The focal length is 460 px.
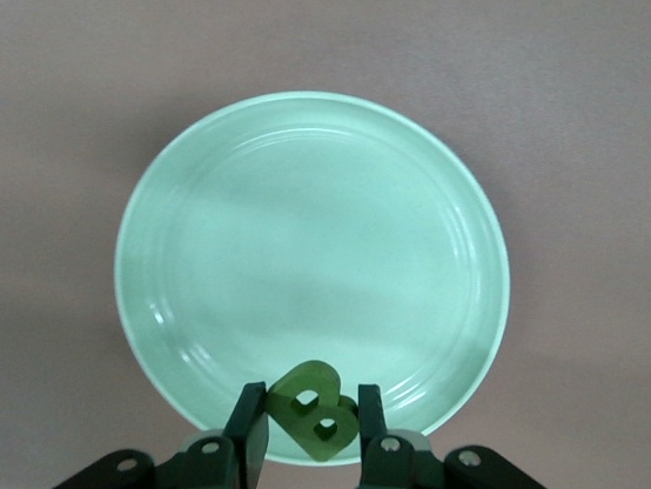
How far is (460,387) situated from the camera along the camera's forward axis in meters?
0.233

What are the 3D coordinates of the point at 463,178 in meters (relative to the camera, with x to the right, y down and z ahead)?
(0.064, -0.031, 0.207)

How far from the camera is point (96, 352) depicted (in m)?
0.276

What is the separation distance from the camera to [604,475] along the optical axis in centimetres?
26.3

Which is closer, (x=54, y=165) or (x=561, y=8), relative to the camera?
(x=561, y=8)

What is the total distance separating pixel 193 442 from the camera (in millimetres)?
120

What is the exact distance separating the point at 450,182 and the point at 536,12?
0.289ft

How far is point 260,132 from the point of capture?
0.223 m

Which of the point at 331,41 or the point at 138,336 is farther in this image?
the point at 138,336

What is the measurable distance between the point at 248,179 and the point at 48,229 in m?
0.120

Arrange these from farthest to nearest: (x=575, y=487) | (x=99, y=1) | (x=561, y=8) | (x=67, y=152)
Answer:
(x=575, y=487)
(x=67, y=152)
(x=99, y=1)
(x=561, y=8)

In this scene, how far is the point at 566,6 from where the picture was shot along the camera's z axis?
204 millimetres

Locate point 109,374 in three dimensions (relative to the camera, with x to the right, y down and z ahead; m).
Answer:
(-0.130, 0.079, 0.279)

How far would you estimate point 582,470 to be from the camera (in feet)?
0.865

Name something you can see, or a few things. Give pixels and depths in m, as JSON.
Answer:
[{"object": "plate", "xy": [314, 228], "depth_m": 0.240}]

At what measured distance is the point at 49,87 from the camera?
23.8 centimetres

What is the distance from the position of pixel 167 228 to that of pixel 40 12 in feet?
0.404

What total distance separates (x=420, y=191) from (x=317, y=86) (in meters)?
0.073
